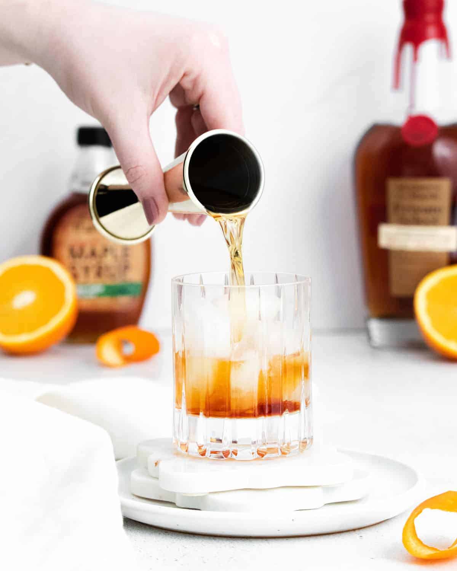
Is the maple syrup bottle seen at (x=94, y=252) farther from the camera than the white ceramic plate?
Yes.
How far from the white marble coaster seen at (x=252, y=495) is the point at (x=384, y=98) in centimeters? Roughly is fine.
Straight-line distance, the point at (x=384, y=98) to the white marble coaster seen at (x=252, y=495): 68 cm.
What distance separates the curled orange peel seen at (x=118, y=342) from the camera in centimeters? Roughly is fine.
The curled orange peel seen at (x=118, y=342) appears at a camera distance of 112 cm.
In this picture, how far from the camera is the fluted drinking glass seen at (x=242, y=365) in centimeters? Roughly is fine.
The z-distance from the camera to the fluted drinking glass seen at (x=242, y=365) is 66 cm.
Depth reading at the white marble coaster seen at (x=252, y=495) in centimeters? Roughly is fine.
By my estimate, the white marble coaster seen at (x=252, y=495) is 62 cm from the camera.
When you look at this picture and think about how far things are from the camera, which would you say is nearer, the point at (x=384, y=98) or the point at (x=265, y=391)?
In the comparison between the point at (x=384, y=98) and the point at (x=265, y=391), the closer to the camera is the point at (x=265, y=391).
